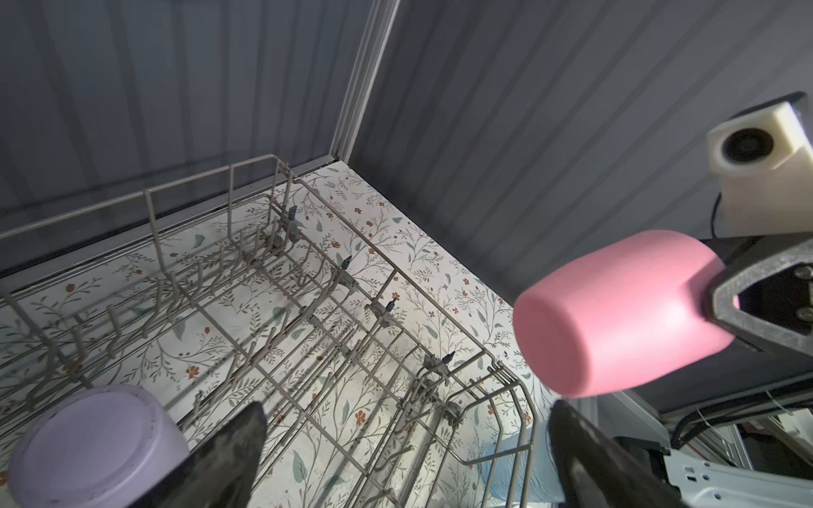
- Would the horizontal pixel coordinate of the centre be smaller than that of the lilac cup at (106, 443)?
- no
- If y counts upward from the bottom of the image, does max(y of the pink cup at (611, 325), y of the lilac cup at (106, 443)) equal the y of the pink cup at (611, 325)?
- yes
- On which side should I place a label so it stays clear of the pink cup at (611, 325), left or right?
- left
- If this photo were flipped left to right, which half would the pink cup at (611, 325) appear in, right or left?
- left
